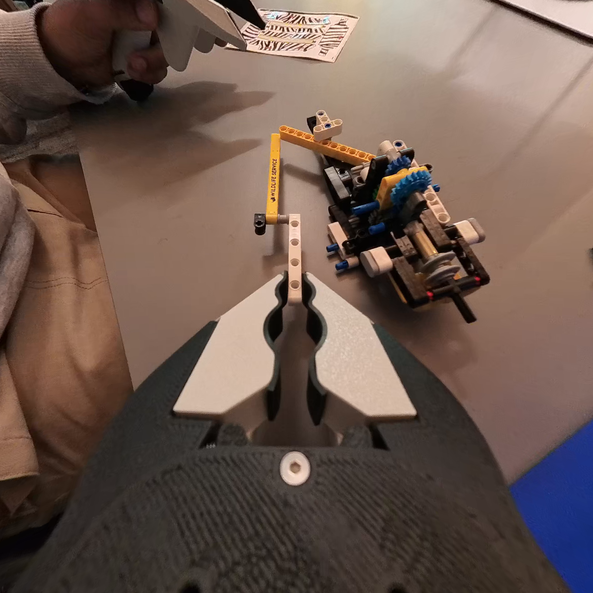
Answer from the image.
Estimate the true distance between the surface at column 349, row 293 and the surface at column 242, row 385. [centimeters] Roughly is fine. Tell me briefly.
~12 centimetres
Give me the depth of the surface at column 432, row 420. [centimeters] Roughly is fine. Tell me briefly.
Around 6 centimetres.
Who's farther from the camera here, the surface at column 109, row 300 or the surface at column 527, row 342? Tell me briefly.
Looks like the surface at column 109, row 300.
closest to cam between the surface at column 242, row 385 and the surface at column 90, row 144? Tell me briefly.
The nearer one is the surface at column 242, row 385.
